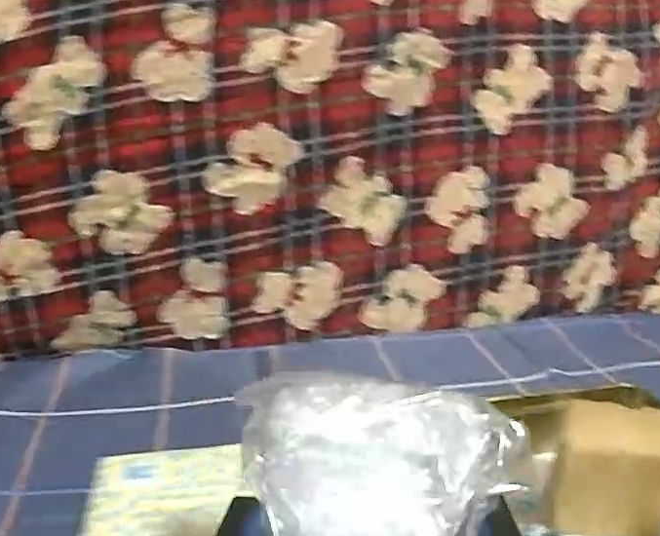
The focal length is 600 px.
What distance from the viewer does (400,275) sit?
1.759 ft

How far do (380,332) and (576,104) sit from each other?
11.33 inches

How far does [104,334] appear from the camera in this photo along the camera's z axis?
48.4 cm

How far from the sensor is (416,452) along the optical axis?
0.115 m

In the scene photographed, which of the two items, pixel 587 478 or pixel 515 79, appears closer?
pixel 587 478

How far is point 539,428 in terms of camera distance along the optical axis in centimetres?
32.5

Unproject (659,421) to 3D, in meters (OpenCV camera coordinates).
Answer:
(0.166, 0.073, 0.261)

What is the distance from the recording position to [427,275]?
54.2cm

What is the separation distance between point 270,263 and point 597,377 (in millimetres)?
291

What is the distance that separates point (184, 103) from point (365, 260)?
0.676 feet

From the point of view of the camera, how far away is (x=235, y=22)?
1.391ft

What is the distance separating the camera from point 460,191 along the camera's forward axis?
0.525 m

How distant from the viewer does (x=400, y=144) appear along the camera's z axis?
499mm

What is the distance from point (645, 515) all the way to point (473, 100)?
0.372 metres

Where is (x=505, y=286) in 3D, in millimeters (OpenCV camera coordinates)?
(170, 15, 562)

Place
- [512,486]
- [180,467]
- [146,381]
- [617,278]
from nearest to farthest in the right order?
[512,486] → [180,467] → [146,381] → [617,278]

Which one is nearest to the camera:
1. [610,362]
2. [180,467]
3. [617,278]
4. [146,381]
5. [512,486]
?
[512,486]

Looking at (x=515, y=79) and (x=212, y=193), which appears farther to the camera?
(x=515, y=79)

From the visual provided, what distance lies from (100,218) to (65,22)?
6.16 inches

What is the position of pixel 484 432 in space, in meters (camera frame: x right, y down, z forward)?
(0.032, 0.034, 0.117)

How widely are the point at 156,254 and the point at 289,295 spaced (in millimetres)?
121

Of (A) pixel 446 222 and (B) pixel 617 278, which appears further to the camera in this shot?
(B) pixel 617 278

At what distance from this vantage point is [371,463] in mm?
112
